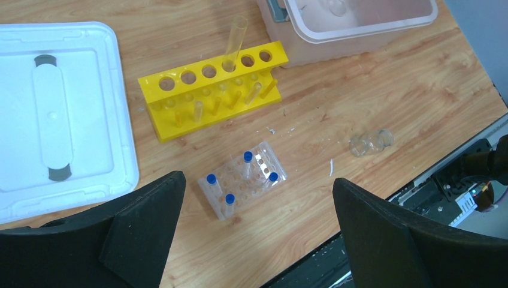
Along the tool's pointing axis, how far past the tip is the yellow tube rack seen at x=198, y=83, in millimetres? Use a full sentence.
Along the tool axis, the yellow tube rack seen at x=198, y=83 sits beyond the tool tip by 226 millimetres.
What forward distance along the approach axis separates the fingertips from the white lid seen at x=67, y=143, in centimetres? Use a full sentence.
Counting only the direction the gripper points, the white lid seen at x=67, y=143 is ahead of the jaw tips by 16.9 centimetres.
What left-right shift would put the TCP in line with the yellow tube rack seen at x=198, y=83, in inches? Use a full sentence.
I need to move sideways to line up with the yellow tube rack seen at x=198, y=83, and the move is 3.6 inches to the left.
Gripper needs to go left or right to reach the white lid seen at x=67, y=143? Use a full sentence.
Measured against the claw, the white lid seen at x=67, y=143 lies left.
